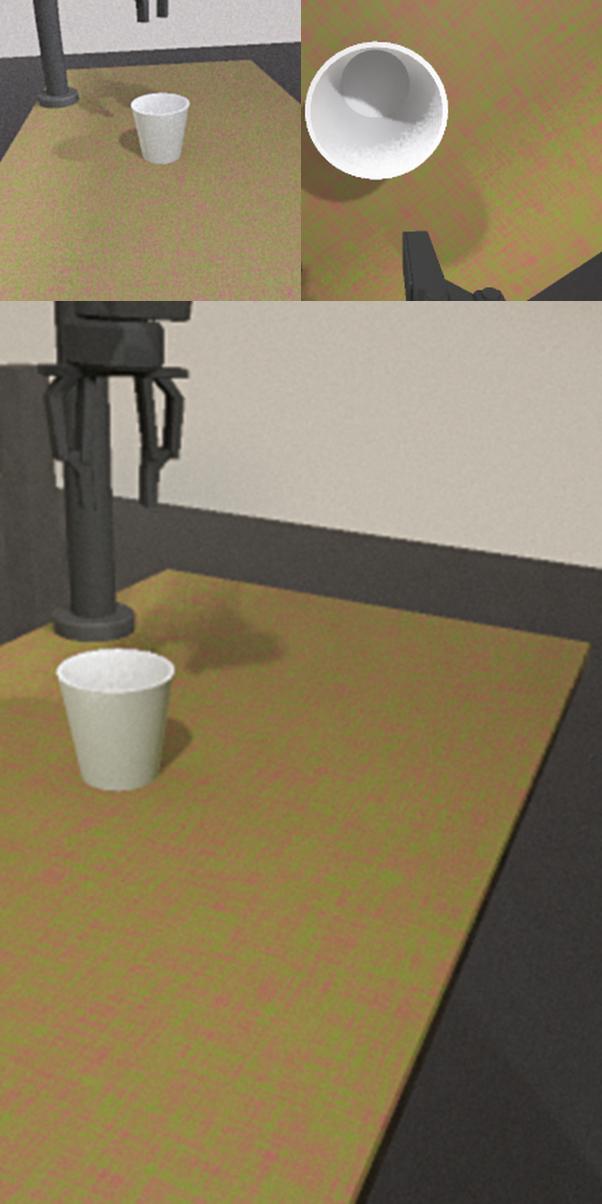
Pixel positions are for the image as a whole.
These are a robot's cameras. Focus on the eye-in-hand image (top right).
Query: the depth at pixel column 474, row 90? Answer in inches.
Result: 13.8in
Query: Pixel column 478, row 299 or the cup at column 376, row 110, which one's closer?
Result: pixel column 478, row 299
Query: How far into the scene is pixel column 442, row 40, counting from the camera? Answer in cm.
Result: 33.0cm
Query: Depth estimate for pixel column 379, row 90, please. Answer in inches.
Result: 13.0in
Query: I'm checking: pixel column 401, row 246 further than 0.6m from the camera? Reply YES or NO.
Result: NO
